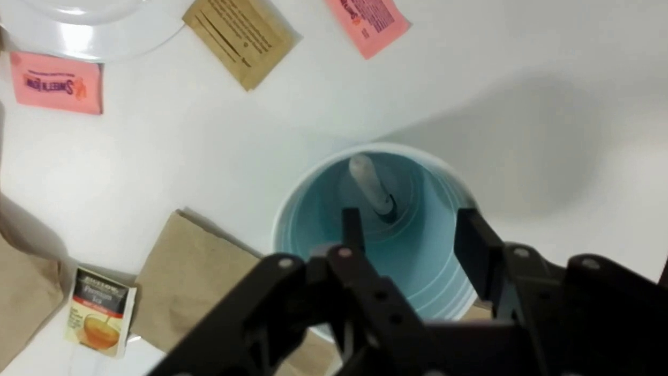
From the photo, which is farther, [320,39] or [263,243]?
[263,243]

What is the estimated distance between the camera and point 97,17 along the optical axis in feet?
0.85

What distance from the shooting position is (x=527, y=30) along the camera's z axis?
0.25m

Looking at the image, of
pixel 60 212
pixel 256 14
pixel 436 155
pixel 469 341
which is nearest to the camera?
pixel 469 341

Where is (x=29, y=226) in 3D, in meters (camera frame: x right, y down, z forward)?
(-0.229, 0.029, 0.297)

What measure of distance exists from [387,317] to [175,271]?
9.78 inches

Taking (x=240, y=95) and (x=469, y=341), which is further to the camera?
(x=240, y=95)

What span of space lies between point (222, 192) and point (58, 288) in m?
0.15

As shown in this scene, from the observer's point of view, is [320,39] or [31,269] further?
[31,269]

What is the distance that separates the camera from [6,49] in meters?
0.27

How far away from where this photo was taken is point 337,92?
0.872 ft

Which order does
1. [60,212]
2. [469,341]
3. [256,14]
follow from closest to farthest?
1. [469,341]
2. [256,14]
3. [60,212]

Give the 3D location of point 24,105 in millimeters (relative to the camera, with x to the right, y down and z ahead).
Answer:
(-215, -57, 275)

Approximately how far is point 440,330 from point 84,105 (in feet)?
0.93

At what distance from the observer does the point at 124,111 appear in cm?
27.4

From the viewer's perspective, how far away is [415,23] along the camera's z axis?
254 millimetres

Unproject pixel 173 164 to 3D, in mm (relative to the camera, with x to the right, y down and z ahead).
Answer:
(-115, -16, 282)

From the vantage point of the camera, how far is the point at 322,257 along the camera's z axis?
0.13 meters

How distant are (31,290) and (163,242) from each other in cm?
10.9

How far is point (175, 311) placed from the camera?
11.96 inches

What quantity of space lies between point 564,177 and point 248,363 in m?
0.27

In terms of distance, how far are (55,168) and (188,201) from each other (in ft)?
0.32

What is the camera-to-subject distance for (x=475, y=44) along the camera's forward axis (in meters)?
0.26
